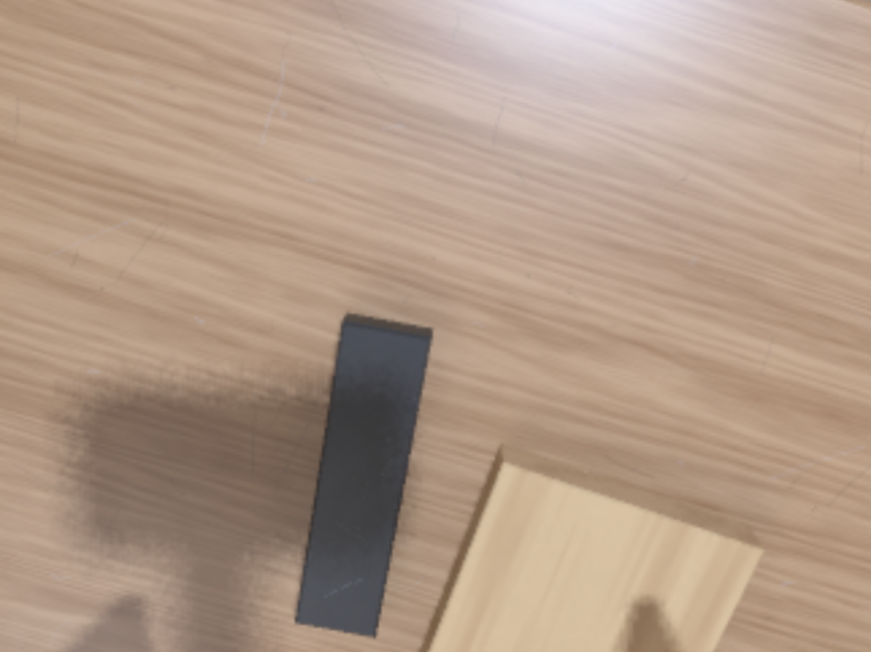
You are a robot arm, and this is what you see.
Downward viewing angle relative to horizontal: 77 degrees
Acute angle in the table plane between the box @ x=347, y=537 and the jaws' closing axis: 79 degrees
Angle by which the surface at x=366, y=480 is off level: 0 degrees
